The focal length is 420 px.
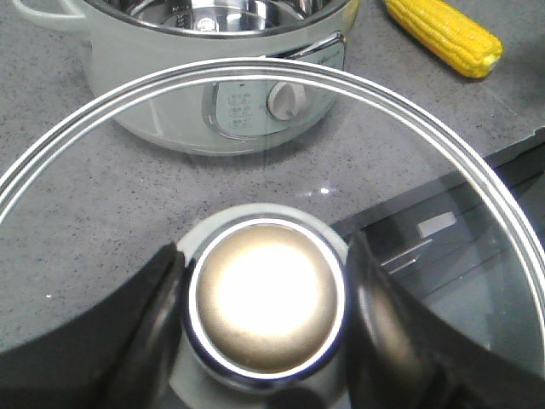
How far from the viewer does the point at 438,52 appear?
0.492 meters

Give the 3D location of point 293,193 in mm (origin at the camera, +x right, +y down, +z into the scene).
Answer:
(18, 7, 366)

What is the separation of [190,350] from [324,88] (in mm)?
121

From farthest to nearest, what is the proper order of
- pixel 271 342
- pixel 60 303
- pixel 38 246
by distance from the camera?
pixel 38 246
pixel 60 303
pixel 271 342

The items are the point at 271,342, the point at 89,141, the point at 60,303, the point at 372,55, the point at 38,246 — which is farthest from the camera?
the point at 372,55

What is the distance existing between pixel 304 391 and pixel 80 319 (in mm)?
53

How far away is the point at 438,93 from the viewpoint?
1.522 feet

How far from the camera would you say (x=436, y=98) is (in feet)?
1.505

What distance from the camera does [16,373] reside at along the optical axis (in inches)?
2.43

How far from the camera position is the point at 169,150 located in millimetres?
384

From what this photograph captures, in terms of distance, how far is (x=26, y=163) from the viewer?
145 mm

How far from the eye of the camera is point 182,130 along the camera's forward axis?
329 millimetres

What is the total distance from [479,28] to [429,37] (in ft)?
0.174

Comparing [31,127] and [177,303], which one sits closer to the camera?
[177,303]

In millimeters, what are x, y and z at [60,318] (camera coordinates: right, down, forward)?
(-145, 90, 287)

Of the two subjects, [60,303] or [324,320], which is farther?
[60,303]

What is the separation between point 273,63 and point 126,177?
0.228 m

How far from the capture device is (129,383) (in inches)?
2.99

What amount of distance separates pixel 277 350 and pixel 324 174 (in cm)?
29.1

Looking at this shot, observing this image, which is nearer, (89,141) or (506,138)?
(89,141)

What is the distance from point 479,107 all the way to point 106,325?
0.467 metres

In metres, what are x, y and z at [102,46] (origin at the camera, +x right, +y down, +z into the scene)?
(-0.121, -0.099, 0.299)

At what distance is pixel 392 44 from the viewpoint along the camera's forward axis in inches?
20.22
